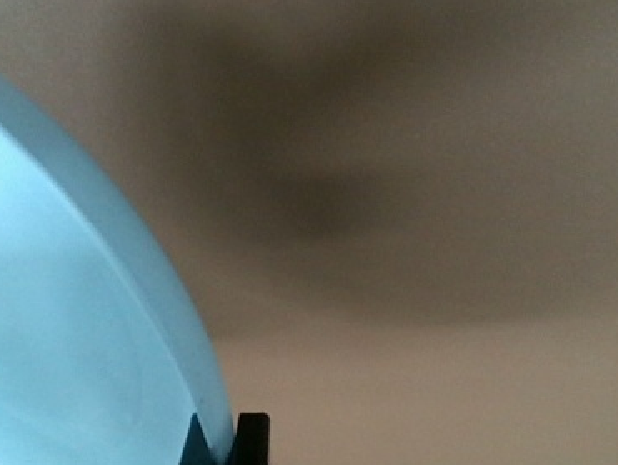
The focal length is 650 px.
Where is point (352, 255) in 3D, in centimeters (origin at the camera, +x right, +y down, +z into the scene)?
(1.9, 1.0, 29.5)

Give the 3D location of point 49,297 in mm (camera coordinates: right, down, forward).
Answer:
(-77, 19, 187)

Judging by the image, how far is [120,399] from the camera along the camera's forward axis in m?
0.195

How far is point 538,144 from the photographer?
0.244m

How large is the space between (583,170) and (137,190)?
0.193 m

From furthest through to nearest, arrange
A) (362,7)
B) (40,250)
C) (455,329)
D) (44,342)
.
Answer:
1. (455,329)
2. (362,7)
3. (44,342)
4. (40,250)

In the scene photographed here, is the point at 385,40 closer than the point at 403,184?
Yes

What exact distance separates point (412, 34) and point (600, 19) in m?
0.061

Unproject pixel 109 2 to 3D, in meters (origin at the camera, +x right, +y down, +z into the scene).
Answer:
(-0.080, -0.092, 0.249)

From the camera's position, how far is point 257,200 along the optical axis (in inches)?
11.37

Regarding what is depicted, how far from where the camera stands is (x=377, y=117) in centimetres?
25.2

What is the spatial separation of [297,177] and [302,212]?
0.018 metres

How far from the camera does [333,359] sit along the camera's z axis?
33.7 cm

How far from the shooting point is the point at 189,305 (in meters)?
0.148

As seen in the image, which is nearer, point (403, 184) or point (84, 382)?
point (84, 382)

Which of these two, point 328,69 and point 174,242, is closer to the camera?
point 328,69

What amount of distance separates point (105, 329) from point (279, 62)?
0.404 ft

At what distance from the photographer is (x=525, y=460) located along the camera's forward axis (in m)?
0.346

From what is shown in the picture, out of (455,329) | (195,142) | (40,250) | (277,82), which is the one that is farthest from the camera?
(455,329)

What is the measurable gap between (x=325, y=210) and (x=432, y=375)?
106 millimetres

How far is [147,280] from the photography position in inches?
5.29

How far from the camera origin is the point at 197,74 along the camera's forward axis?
25.9cm

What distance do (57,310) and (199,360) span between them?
6.7 centimetres
